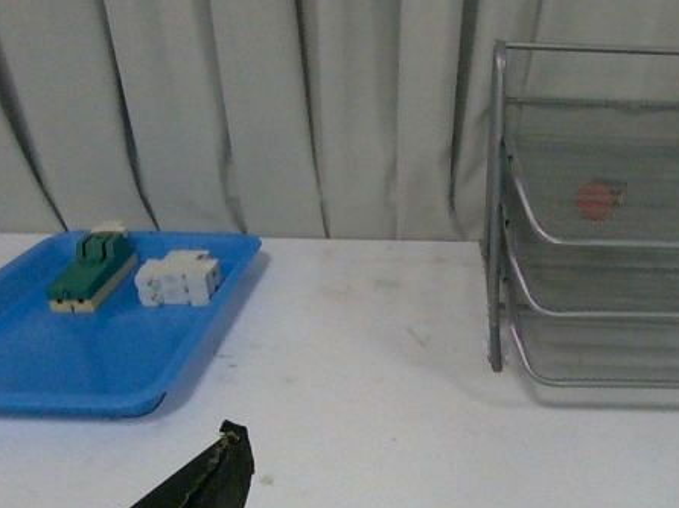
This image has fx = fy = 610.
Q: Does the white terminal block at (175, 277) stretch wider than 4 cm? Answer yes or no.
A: Yes
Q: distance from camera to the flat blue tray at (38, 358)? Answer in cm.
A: The camera is 56.0 cm from the flat blue tray at (38, 358).
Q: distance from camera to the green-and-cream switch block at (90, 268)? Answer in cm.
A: It's about 64.0 cm away.
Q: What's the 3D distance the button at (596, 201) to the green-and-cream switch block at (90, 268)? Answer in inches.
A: About 21.6 in apart.
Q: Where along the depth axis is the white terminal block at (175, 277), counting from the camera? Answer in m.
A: I'd estimate 0.618 m.
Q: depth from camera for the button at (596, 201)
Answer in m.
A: Looks like 0.667 m.
